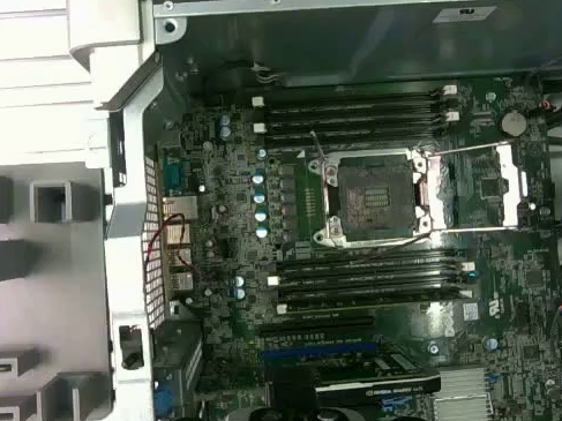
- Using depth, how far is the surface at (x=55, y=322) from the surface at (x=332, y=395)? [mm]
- 226mm
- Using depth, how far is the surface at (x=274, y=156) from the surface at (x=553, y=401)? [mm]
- 294mm
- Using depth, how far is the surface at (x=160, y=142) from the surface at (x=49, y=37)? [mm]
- 137mm
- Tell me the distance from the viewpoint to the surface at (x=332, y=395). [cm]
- 28.5cm
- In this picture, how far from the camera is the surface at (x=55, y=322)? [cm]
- 35.7cm
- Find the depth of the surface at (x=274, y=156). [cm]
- 36.0cm
